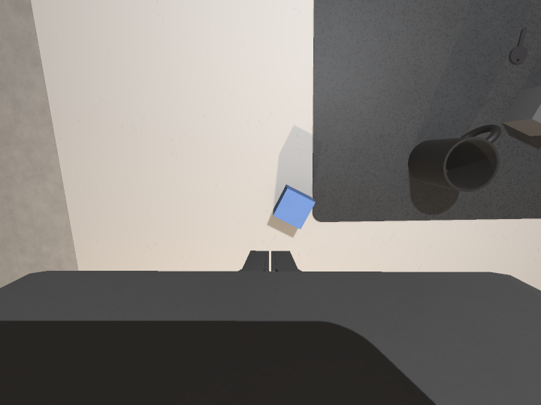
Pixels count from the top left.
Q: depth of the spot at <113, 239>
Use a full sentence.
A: Along the camera's viewing axis, the spot at <113, 239> is 46.1 centimeters out.
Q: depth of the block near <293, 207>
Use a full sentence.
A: Along the camera's viewing axis, the block near <293, 207> is 39.8 centimeters out.
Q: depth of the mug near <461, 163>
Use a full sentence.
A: Along the camera's viewing axis, the mug near <461, 163> is 39.7 centimeters out.
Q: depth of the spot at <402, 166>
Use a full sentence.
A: Along the camera's viewing axis, the spot at <402, 166> is 42.7 centimeters out.
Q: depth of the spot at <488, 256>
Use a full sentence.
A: Along the camera's viewing axis, the spot at <488, 256> is 45.4 centimeters out.
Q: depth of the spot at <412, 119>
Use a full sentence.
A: Along the camera's viewing axis, the spot at <412, 119> is 41.4 centimeters out.
